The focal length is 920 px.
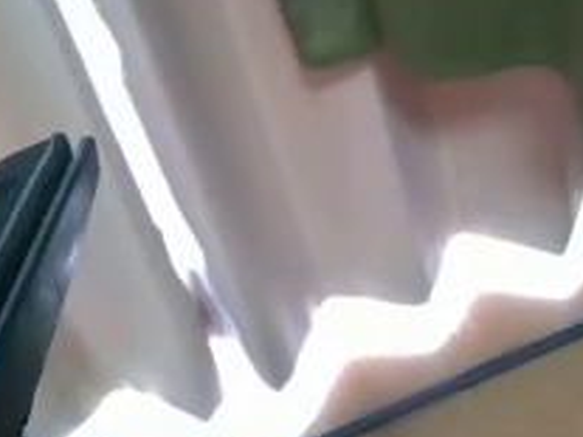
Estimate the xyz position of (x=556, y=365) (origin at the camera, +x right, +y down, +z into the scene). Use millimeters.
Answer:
(291, 160, 1000)

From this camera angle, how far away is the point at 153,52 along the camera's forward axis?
723 mm

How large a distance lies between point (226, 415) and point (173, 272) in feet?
0.705

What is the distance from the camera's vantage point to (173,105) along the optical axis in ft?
2.492

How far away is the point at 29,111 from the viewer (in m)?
0.743

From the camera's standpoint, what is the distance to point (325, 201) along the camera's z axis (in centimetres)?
90.2

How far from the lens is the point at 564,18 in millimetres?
657

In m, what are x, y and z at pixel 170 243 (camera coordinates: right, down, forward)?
(-0.111, 0.022, 0.858)

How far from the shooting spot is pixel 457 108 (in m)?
0.904

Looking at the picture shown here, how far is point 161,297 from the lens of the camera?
0.885 m

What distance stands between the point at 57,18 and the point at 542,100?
0.494m

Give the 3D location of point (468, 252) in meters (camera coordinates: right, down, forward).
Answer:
(0.199, 0.037, 1.027)

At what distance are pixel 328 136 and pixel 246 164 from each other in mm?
80

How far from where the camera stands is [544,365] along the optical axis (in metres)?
1.003

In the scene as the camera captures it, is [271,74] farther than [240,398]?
No

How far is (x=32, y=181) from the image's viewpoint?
0.177 m

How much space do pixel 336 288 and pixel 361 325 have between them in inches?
2.73

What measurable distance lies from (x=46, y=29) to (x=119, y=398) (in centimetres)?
45.2

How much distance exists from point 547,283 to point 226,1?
0.542 m
